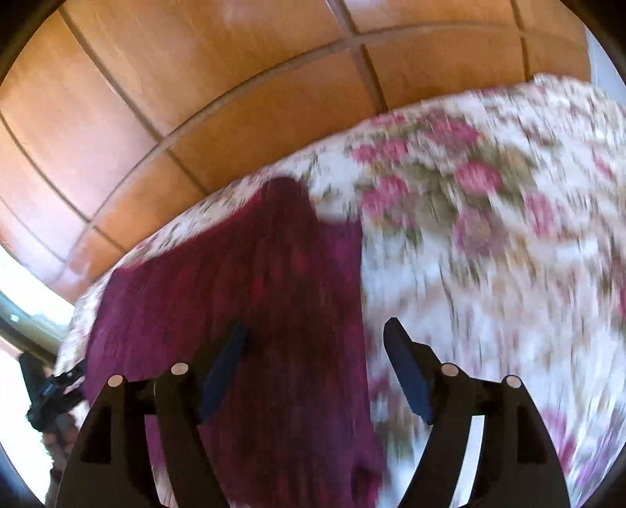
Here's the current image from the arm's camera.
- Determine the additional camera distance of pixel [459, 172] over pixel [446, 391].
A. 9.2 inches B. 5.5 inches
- B. 5.5 inches
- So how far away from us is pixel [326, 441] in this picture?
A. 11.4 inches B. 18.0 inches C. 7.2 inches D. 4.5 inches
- D. 4.5 inches
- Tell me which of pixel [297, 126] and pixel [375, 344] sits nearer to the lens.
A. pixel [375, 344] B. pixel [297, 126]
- A. pixel [375, 344]
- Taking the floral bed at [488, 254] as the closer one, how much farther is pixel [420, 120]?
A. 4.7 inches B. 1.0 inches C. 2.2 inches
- A. 4.7 inches
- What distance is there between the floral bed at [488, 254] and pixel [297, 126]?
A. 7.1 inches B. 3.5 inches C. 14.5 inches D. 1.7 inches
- C. 14.5 inches
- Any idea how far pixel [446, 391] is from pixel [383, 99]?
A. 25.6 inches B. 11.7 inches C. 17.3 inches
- C. 17.3 inches
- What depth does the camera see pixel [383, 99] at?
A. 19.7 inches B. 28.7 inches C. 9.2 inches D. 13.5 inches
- D. 13.5 inches
